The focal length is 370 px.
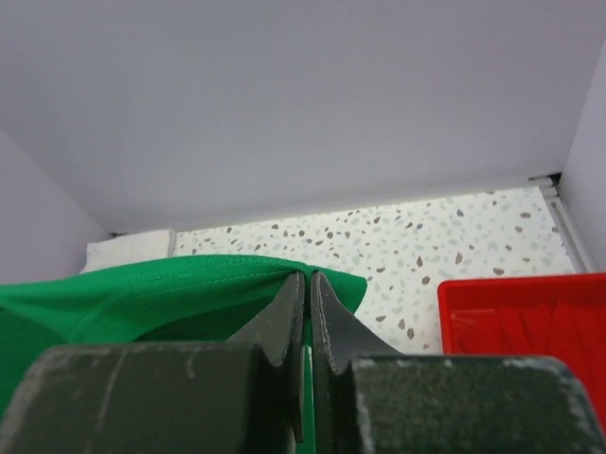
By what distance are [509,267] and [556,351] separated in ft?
0.587

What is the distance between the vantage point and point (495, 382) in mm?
32

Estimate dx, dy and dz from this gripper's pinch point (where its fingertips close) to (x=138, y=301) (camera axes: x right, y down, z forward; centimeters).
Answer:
(-7.5, 1.3, 1.6)

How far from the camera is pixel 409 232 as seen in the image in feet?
2.611

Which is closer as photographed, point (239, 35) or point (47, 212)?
point (239, 35)

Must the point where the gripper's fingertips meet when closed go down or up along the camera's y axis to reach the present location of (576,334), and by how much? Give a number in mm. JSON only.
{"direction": "down", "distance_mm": 135}

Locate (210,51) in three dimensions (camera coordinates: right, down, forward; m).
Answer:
(-0.177, -0.321, 0.654)

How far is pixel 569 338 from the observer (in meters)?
0.551

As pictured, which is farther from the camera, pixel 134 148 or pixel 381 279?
pixel 134 148

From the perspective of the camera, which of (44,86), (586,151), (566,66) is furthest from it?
(44,86)

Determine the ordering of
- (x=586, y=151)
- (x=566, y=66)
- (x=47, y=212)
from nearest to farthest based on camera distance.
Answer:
(x=566, y=66) → (x=586, y=151) → (x=47, y=212)

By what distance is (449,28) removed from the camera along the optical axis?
1.946ft

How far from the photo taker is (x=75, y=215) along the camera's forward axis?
1.002 meters

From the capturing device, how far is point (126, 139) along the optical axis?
0.823 metres

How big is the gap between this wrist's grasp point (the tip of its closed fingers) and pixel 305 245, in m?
0.703

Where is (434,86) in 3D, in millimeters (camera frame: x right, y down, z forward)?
(224, -266, 671)

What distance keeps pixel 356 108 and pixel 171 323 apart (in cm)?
63.7

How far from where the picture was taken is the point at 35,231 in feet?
2.912

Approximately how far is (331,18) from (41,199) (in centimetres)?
81.1

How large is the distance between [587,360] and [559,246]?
23.1 cm

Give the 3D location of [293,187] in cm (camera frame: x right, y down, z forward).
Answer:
(-4.2, -10.8, 89.3)

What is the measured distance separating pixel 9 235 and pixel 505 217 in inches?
42.47

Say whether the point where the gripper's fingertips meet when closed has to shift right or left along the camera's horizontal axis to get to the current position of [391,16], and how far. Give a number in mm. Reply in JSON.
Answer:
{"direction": "right", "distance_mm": 130}

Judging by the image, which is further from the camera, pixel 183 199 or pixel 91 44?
pixel 183 199

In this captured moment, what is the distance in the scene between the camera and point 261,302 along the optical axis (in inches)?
6.31

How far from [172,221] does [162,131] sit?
1.005 feet

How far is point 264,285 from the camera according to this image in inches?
6.19
